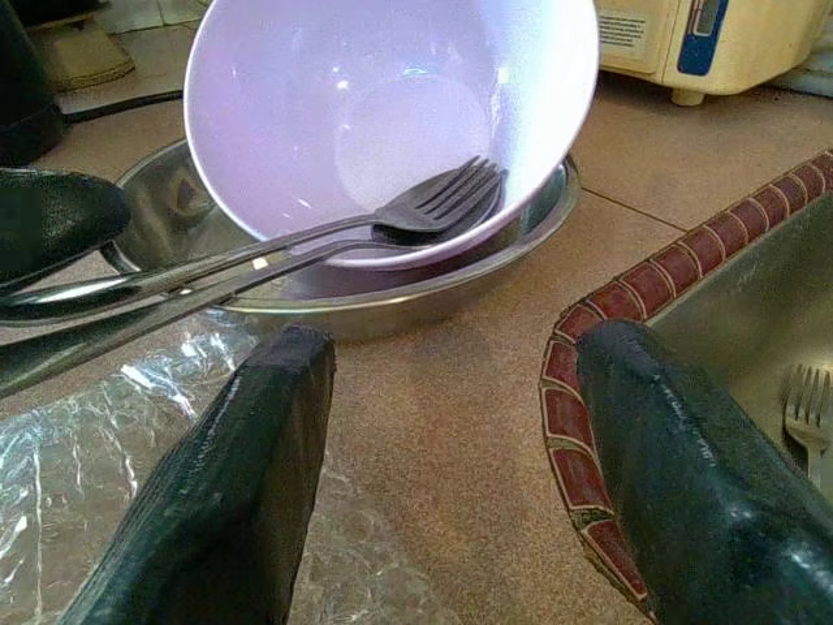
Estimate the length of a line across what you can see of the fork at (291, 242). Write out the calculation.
Physical size ≈ 16.3 cm
Edge pixels: (14, 325), (498, 182)
Size in the image = √((498 − 14)² + (325 − 182)²) = 505 px
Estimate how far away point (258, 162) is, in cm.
20.3
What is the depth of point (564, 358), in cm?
16.4
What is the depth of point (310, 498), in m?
0.086
